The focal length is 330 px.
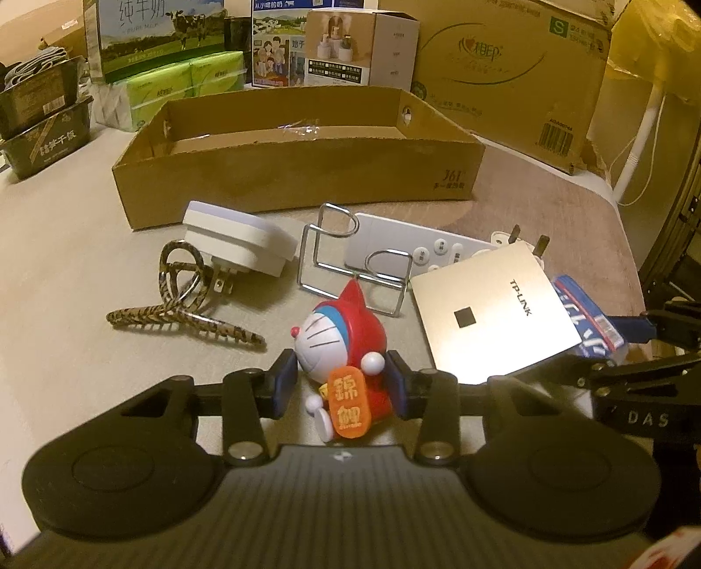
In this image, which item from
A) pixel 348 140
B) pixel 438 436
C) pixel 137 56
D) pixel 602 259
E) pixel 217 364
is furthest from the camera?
pixel 137 56

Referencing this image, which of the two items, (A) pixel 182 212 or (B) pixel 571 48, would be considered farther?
(B) pixel 571 48

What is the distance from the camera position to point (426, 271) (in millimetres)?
225

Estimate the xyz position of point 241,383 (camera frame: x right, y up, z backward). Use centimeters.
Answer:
(-3.1, -3.3, -9.3)

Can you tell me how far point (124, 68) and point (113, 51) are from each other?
0.141 feet

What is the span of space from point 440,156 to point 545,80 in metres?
0.309

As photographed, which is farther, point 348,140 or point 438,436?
point 348,140

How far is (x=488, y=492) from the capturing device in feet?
0.146

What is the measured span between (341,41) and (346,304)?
1.398ft

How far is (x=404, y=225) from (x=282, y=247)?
85 mm

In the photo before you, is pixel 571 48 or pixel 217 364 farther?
pixel 571 48

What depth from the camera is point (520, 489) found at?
0.043 m

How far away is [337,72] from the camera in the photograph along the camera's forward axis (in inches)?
16.67

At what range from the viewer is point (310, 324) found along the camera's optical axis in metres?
0.151

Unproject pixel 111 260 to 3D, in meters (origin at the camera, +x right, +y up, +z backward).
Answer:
(-0.189, 0.014, -0.219)

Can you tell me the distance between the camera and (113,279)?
206mm

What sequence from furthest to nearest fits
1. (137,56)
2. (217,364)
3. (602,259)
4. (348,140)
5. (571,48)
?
(137,56) > (571,48) > (602,259) > (348,140) > (217,364)

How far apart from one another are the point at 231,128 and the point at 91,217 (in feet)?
0.732

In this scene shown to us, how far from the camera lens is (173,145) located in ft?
1.211

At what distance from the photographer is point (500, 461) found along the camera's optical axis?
52 mm

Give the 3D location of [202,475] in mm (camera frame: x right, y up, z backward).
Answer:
(-26, -37, -49)

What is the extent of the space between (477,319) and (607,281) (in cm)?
20.0

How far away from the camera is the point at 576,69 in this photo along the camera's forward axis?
317 millimetres
